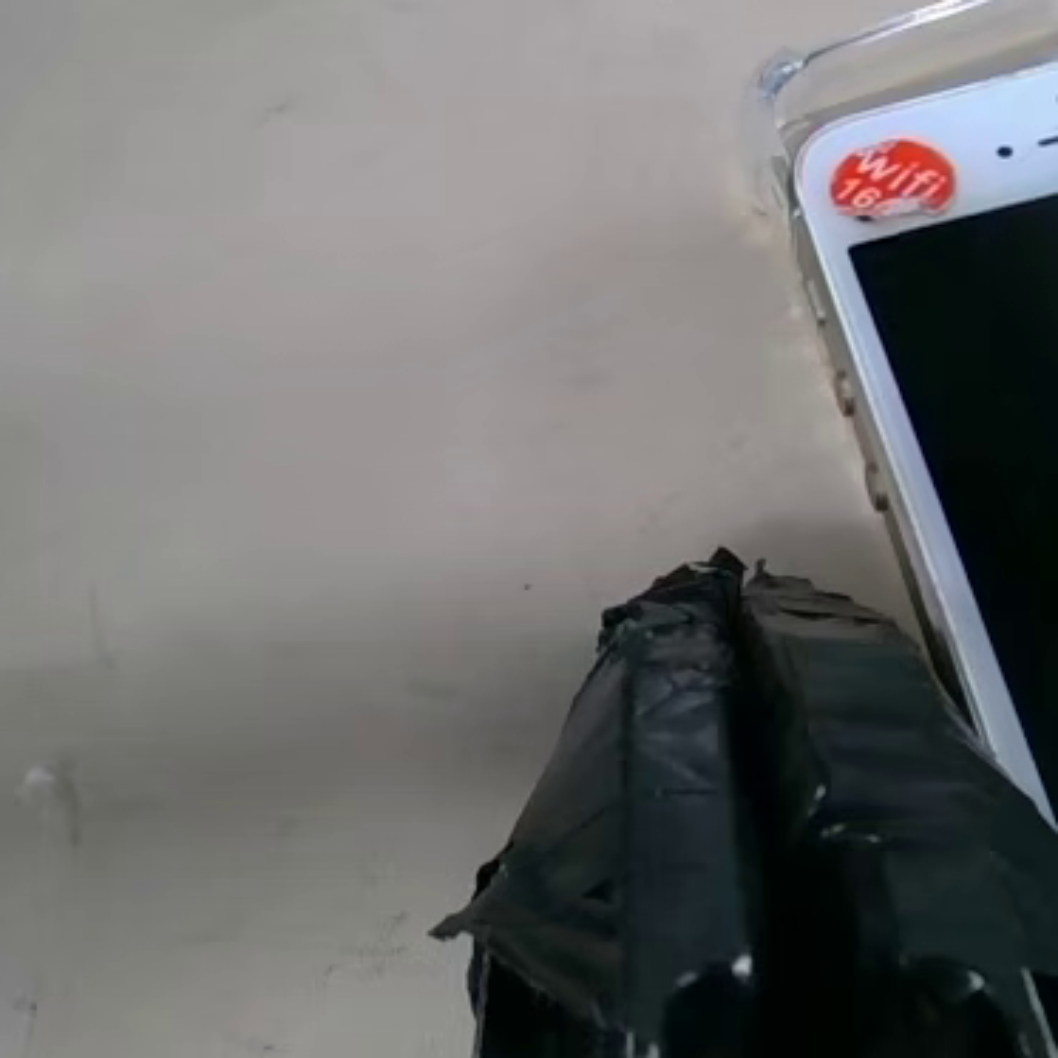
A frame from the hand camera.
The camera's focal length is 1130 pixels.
Give me a length estimate for the orange sticker. Answer in a sentence.
Answer: Measured end to end, the orange sticker is approximately 0.5 inches.
